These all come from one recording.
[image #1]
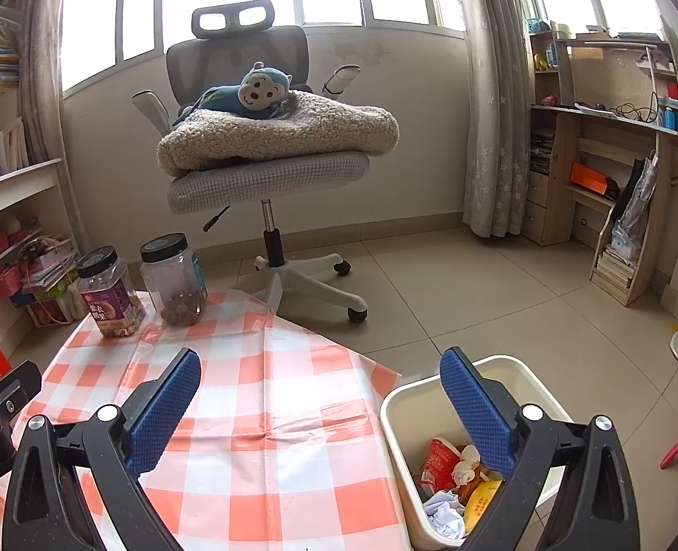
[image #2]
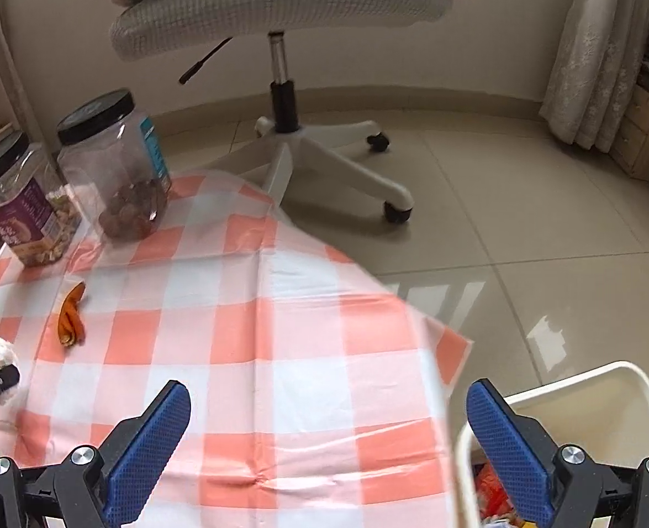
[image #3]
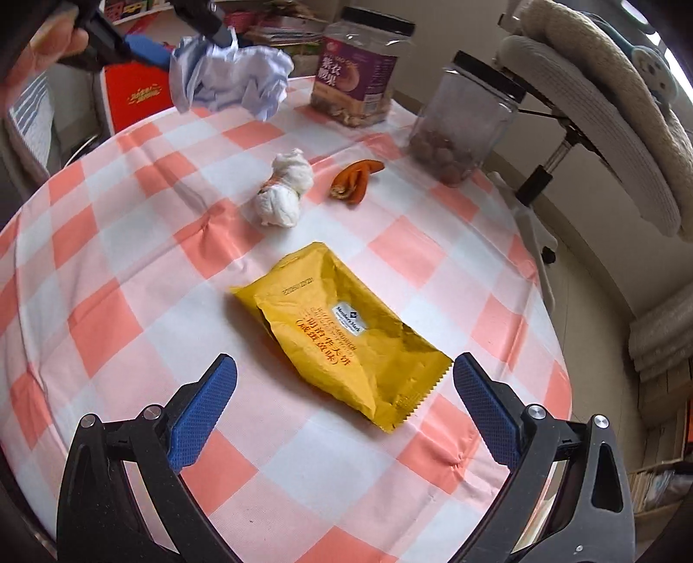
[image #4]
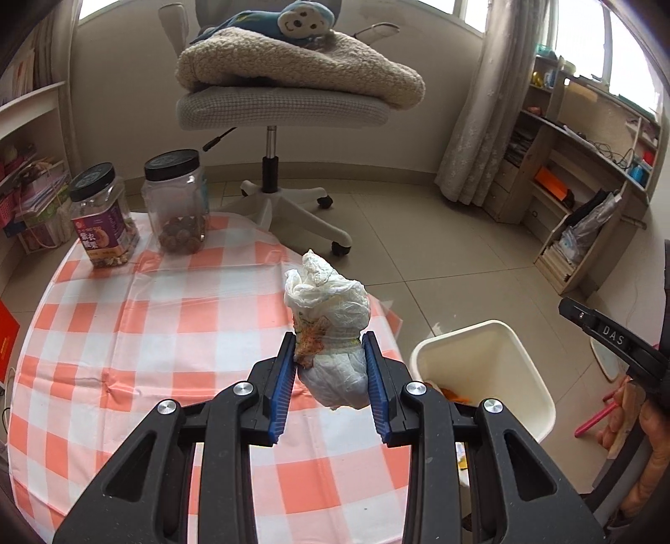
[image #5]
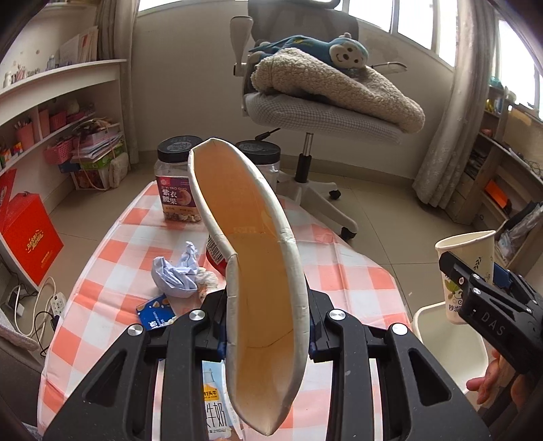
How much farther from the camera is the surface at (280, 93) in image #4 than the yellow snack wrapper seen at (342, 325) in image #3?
20.3 cm
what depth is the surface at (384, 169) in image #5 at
128.6 cm
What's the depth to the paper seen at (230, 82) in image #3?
12.1 cm
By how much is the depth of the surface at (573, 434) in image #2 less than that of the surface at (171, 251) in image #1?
18.3 cm
